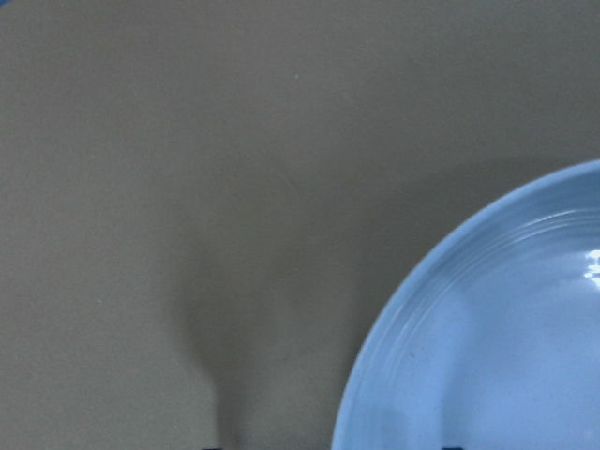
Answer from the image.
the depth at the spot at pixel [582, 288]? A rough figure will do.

6 inches

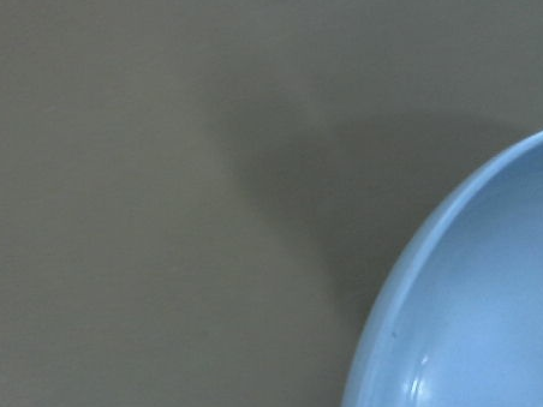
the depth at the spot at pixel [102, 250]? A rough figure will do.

7 inches

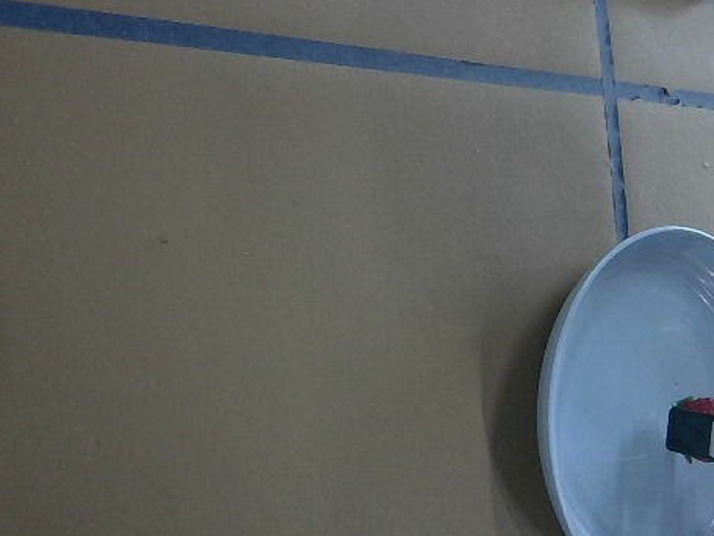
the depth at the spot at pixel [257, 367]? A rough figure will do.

12 inches

